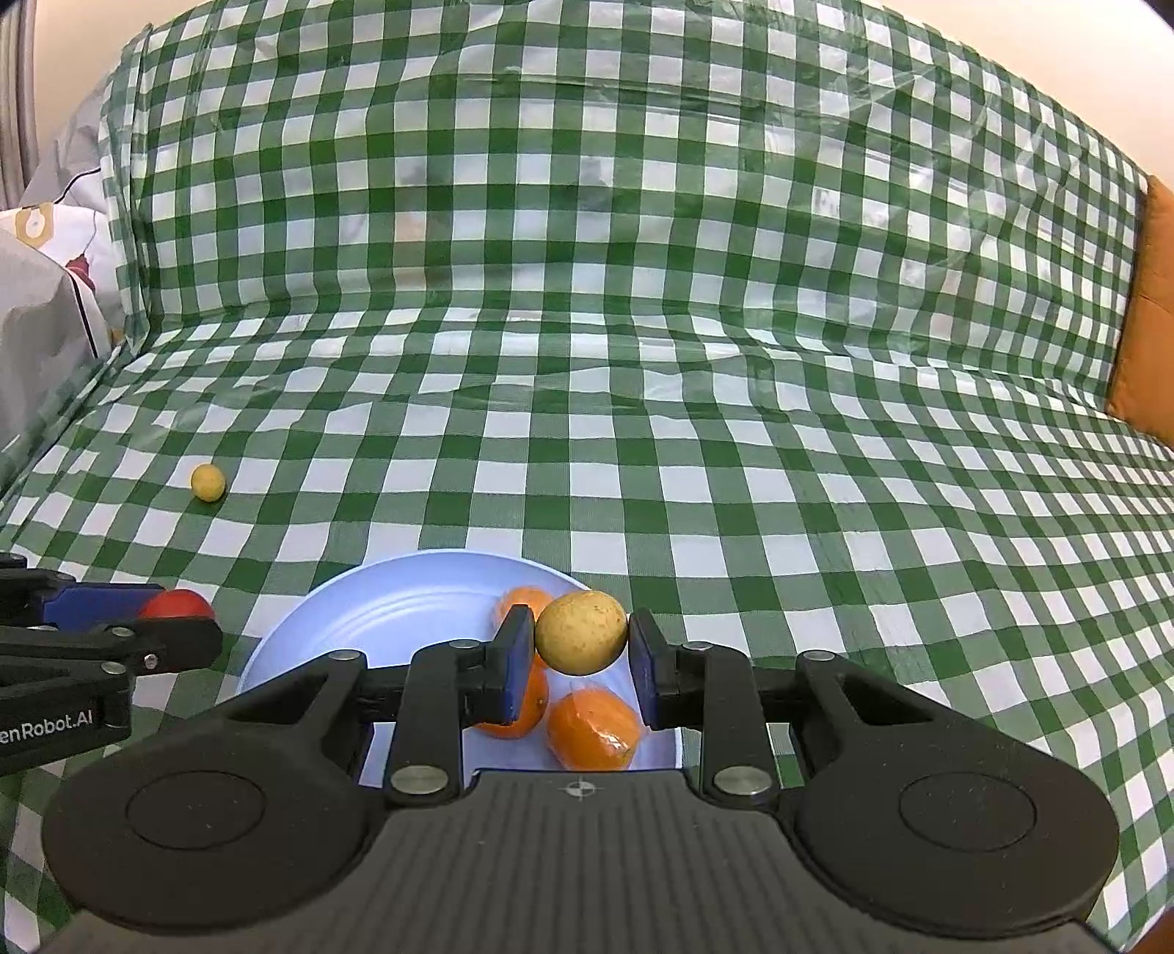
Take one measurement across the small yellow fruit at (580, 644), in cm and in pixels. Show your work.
Actual size ~ 2.2 cm
Opposite edges: (580, 591), (580, 675)
Size in pixels = 675 - 591 = 84 px
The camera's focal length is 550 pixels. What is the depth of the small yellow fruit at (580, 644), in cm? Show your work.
Depth = focal length * actual size / size in pixels = 550 * 2.2 / 84 = 14.4 cm
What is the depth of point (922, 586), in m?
0.312
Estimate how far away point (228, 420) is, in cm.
38.0
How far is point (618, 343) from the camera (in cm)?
48.4
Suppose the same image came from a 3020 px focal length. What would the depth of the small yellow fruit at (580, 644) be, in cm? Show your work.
Depth = focal length * actual size / size in pixels = 3020 * 2.2 / 84 = 79.1 cm
